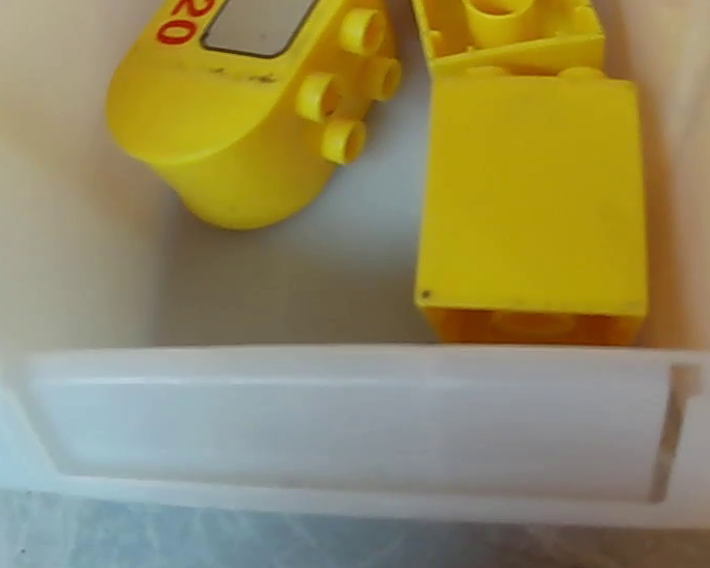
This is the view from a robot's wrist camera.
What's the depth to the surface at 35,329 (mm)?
Somewhere near 104 mm.
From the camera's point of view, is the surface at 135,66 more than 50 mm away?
Yes
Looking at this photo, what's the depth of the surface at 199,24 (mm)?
Close to 124 mm.
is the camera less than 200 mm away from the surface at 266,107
Yes
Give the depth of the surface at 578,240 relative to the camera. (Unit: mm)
Roughly 95 mm from the viewpoint.
